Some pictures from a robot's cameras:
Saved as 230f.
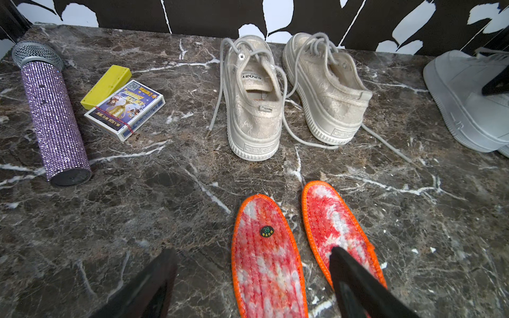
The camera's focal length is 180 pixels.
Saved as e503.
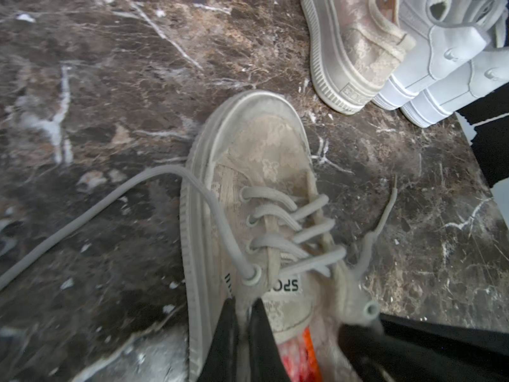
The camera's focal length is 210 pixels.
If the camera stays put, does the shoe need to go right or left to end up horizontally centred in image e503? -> left
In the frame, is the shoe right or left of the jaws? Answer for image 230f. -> right
